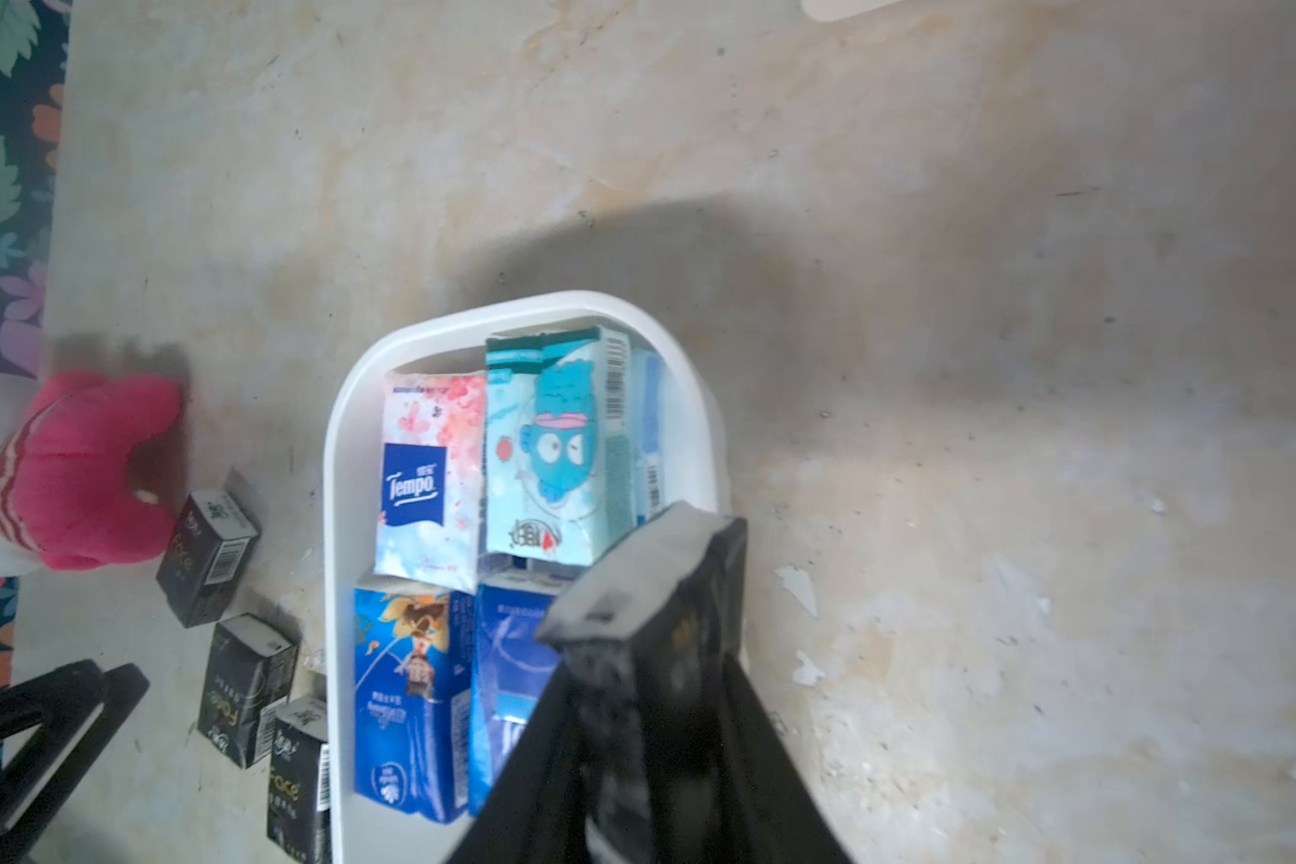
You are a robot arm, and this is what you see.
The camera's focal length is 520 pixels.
Input: the blue packet seen at (416, 620) or the black packet seen at (251, 656) nearer to camera
Answer in JSON.
Output: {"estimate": "blue packet"}
Input: Would you say the black packet seen at (251, 656) is wider than 6 cm? Answer in JSON.
Output: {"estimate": false}
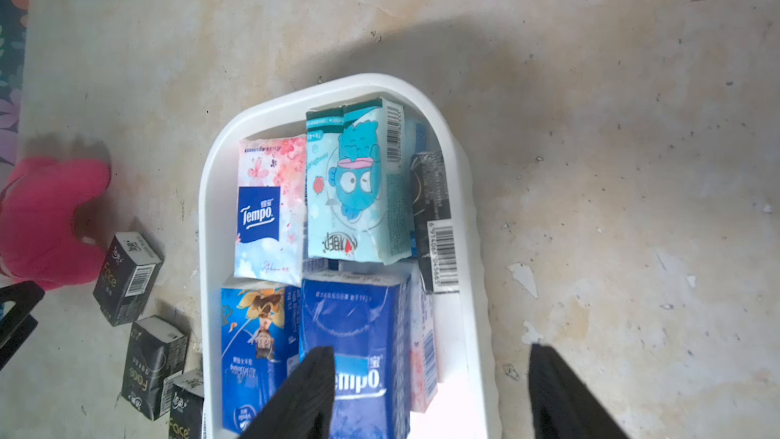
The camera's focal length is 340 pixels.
Input: the black packet seen at (130, 268) or the blue packet seen at (355, 308) nearer to camera
Answer in JSON.
Output: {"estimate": "blue packet"}
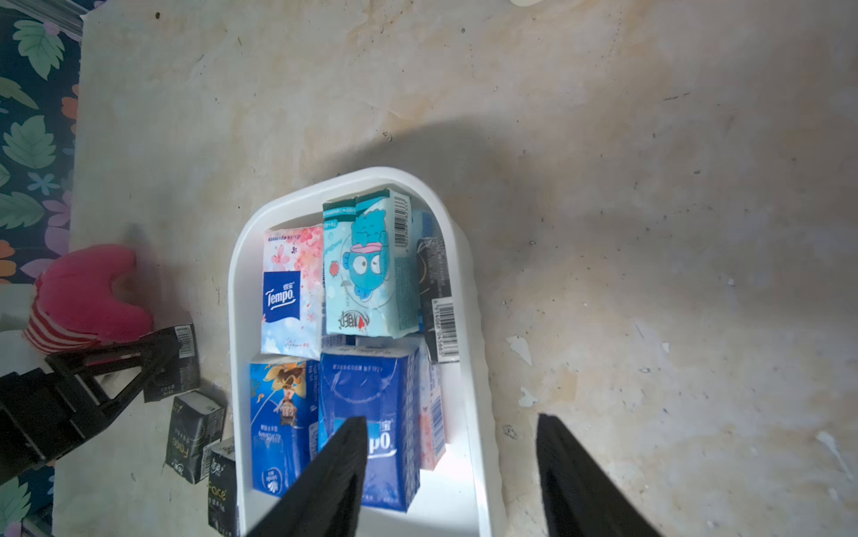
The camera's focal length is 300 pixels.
Input: the blue packet seen at (284, 385) or the black packet seen at (198, 416) nearer to camera
Answer in JSON.
Output: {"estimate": "blue packet"}
